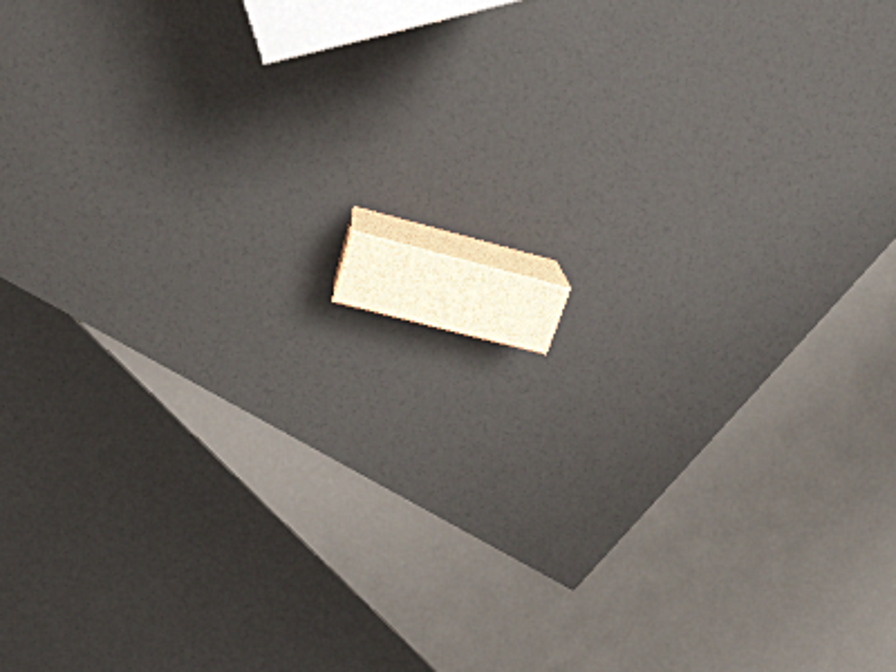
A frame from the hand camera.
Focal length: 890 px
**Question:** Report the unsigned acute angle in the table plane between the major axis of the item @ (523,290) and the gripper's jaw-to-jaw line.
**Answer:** Approx. 18°.

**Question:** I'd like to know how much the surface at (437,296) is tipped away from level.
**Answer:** Approx. 0°.

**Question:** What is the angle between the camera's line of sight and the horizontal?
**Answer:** Approx. 66°.

